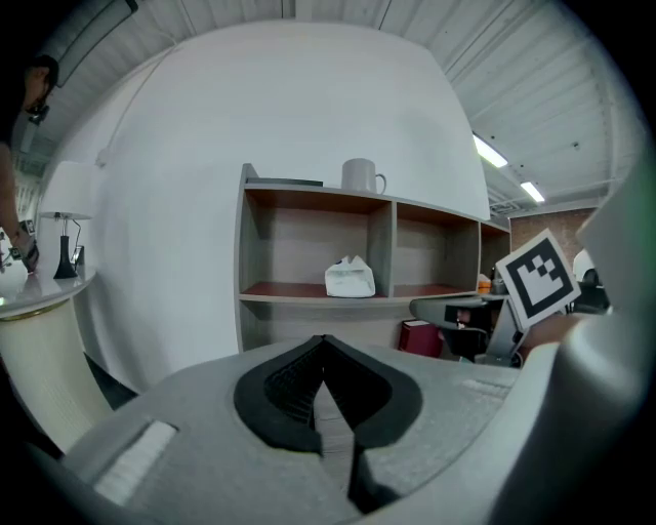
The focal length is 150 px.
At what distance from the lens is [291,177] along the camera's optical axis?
0.39 metres

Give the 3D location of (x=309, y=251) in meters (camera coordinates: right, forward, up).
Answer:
(-0.050, 0.413, 0.025)

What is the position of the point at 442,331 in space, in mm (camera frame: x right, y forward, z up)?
(157, 173, -97)

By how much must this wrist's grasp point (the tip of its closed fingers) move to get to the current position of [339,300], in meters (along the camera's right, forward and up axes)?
(0.015, 0.183, -0.024)

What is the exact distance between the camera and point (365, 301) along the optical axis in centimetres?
30.0

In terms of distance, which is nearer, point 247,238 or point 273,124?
point 247,238

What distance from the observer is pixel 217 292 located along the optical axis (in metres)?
0.38

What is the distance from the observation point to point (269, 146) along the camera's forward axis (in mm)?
378

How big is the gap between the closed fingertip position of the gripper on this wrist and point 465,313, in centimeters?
13.7

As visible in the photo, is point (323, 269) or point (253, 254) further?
point (323, 269)

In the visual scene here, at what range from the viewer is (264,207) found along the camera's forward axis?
386 millimetres

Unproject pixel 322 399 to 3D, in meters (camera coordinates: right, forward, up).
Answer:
(-0.016, 0.370, -0.413)

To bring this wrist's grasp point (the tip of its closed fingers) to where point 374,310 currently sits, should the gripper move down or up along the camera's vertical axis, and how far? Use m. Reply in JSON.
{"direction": "down", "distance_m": 0.095}

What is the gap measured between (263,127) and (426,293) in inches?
26.32

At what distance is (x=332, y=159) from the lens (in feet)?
1.33

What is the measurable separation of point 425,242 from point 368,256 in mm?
223

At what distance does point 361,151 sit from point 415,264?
39.7 centimetres

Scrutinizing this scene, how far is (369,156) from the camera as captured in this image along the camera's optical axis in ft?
1.38

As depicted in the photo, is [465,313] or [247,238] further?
[247,238]

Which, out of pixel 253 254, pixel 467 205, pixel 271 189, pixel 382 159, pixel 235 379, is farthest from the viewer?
pixel 467 205

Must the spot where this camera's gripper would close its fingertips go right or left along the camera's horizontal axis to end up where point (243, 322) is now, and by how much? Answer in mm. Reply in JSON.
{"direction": "left", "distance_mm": 182}

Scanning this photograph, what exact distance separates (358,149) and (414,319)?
0.58 metres

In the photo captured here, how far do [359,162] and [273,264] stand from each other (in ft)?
1.08

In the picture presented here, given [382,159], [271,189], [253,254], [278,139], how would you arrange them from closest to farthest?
[271,189] → [253,254] → [278,139] → [382,159]

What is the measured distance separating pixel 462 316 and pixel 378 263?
24.2 cm

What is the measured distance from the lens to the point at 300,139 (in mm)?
390

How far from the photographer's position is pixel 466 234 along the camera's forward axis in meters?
0.39
